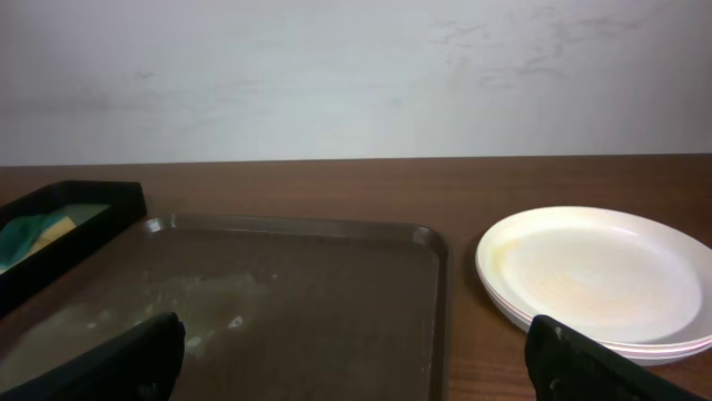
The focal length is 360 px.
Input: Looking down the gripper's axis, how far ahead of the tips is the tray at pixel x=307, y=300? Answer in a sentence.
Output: The forward offset of the tray at pixel x=307, y=300 from the gripper's fingertips along the gripper's axis is 0.202 m.
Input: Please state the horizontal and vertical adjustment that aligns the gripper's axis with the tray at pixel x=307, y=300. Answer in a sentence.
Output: The alignment correction needed for the tray at pixel x=307, y=300 in gripper coordinates is 0.045 m to the left and 0.160 m down.
